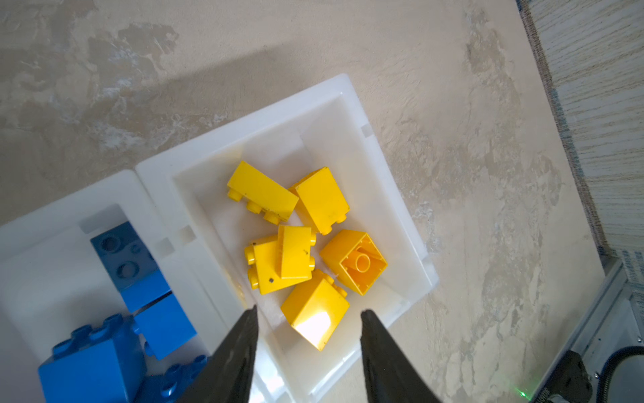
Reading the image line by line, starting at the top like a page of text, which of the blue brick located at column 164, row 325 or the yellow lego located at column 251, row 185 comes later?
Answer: the blue brick
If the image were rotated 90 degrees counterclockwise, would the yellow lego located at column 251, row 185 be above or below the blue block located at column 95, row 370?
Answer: above
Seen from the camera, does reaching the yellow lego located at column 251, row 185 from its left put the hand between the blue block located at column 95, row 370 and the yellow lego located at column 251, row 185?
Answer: yes
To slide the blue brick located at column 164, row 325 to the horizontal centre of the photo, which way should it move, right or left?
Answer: right
